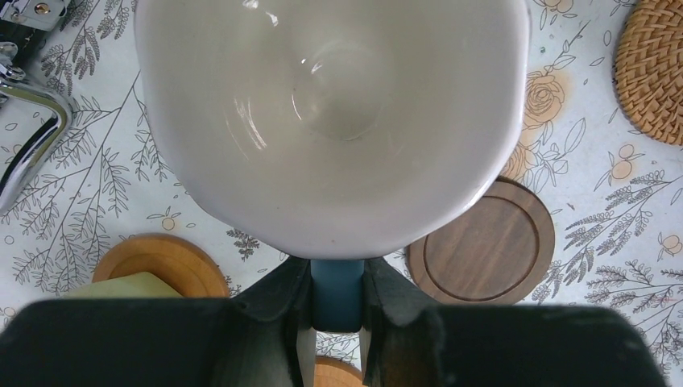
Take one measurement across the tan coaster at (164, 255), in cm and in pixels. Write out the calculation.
Actual size: about 7.4 cm
Edge pixels: (105, 254), (221, 273)
Size in pixels = sqrt((221 - 105)^2 + (273 - 254)^2) = 118 px
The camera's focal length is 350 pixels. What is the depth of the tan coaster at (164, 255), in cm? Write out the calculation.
Depth = focal length * actual size / size in pixels = 350 * 7.4 / 118 = 21.9 cm
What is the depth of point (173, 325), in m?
0.032
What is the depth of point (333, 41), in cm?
9.3
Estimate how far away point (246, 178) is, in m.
0.085
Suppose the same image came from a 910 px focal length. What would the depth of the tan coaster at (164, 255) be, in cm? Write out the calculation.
Depth = focal length * actual size / size in pixels = 910 * 7.4 / 118 = 57.1 cm
